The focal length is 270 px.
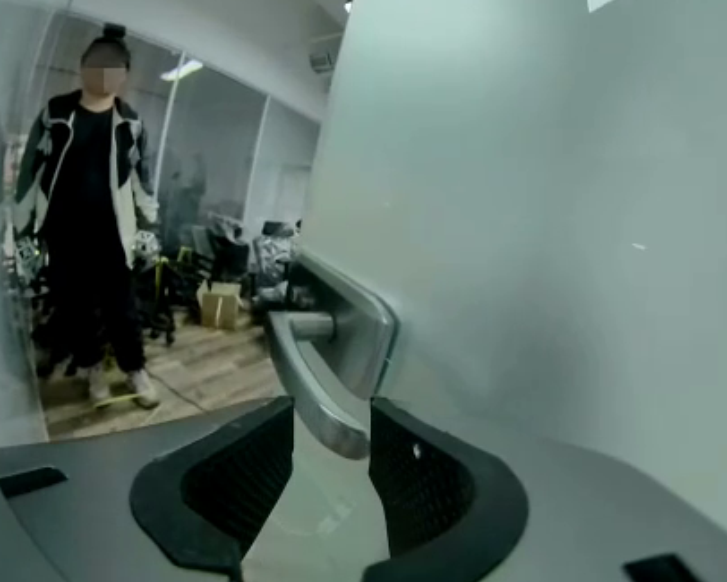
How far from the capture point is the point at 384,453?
9.7cm

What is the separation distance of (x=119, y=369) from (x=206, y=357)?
50.2cm

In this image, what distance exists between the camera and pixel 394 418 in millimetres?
92

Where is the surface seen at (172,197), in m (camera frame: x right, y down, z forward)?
(-1.607, -0.781, 1.866)

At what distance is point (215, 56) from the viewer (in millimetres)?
1647

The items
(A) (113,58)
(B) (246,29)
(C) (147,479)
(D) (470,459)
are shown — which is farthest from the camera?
(B) (246,29)

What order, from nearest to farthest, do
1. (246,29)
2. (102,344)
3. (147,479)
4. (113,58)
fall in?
(147,479)
(113,58)
(102,344)
(246,29)

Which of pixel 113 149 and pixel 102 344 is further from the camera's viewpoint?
pixel 102 344

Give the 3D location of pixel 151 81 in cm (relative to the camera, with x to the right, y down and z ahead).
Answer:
(-165.4, -167.9, 138.7)

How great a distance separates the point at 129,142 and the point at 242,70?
1.929 m

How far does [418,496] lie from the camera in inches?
3.17

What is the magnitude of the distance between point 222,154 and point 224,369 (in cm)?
192.0

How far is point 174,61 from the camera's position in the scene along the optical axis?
1444 millimetres

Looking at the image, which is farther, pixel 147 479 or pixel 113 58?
pixel 113 58

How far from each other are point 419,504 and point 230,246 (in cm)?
213.6

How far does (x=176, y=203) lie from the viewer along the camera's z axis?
1.900 meters

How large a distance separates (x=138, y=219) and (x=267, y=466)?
3.966ft

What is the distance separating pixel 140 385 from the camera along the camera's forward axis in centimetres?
95.9

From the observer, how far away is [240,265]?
1.968 metres

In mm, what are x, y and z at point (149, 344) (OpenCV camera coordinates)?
(-1243, 348, 1296)

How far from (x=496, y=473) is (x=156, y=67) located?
279.9 cm

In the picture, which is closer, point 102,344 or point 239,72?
point 102,344

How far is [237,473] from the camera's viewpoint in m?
0.067
